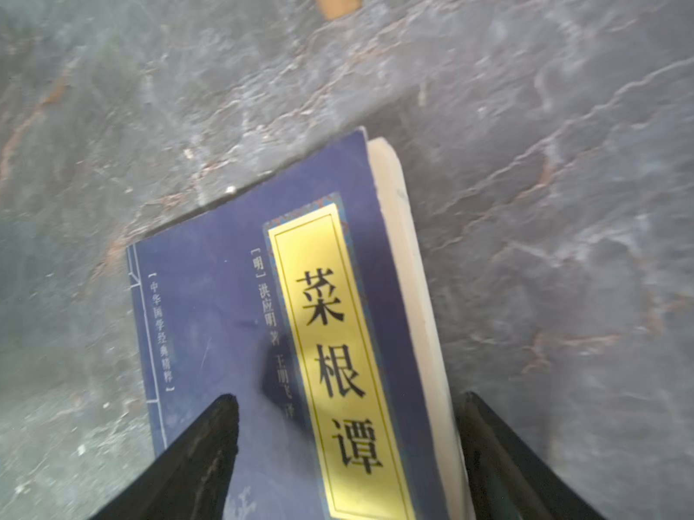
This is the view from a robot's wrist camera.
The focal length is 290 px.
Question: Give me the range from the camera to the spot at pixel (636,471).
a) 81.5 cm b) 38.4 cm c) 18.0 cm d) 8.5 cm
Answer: d)

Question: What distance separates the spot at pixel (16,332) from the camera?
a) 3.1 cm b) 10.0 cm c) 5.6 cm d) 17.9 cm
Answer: d)

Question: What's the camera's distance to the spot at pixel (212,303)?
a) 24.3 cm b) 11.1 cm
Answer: b)

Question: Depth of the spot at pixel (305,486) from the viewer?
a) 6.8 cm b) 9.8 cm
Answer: b)

